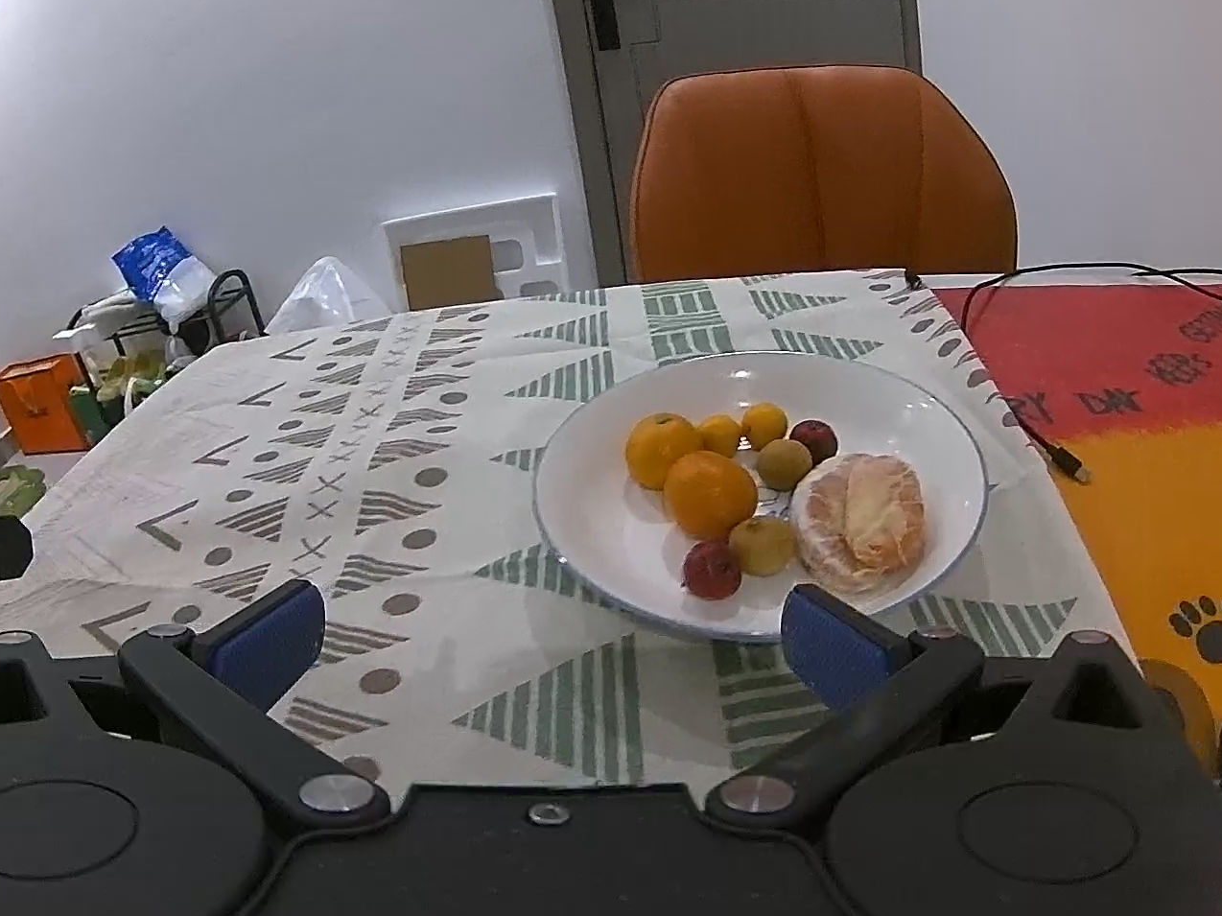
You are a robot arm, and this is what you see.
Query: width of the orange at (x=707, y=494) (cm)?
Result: 3.8 cm
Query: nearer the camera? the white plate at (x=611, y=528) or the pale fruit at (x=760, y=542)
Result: The pale fruit
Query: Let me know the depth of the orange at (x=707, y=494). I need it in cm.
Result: 30.3 cm
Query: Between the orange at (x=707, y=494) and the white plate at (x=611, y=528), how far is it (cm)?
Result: 5.1 cm
